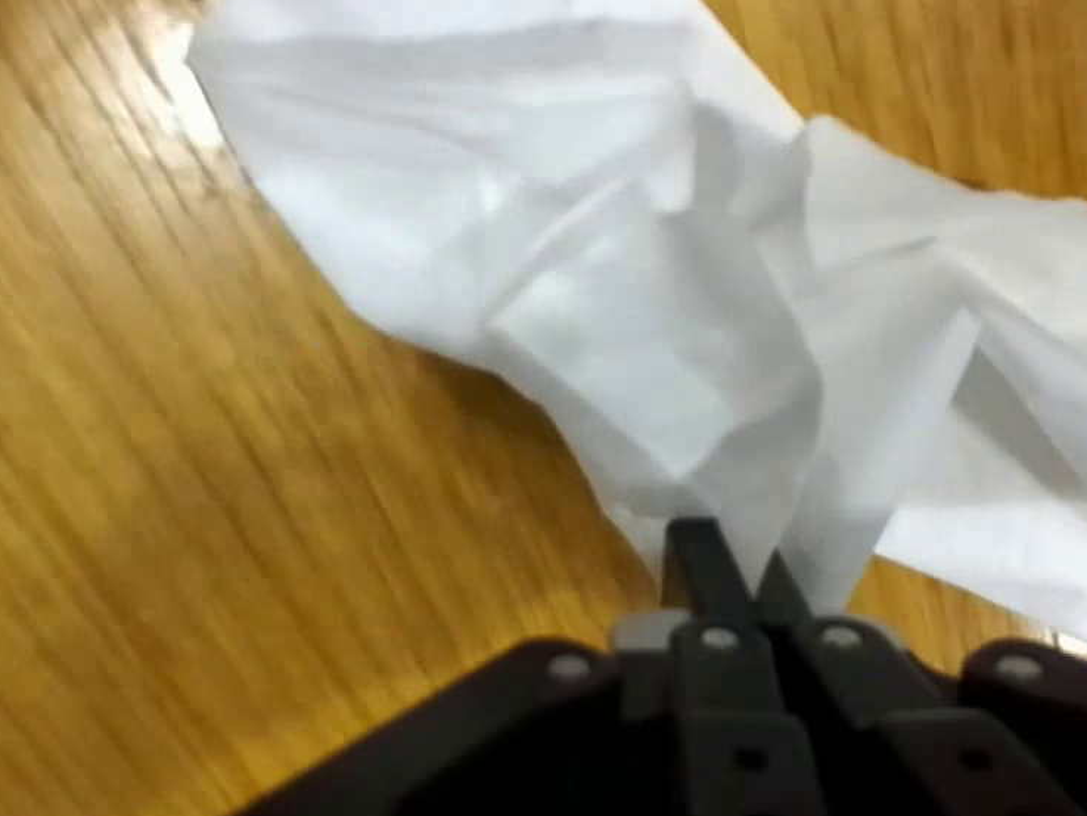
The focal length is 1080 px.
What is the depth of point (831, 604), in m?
0.157
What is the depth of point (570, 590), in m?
0.203
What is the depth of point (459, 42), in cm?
14.9
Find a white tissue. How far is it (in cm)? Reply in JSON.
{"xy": [853, 356], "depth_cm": 15.7}
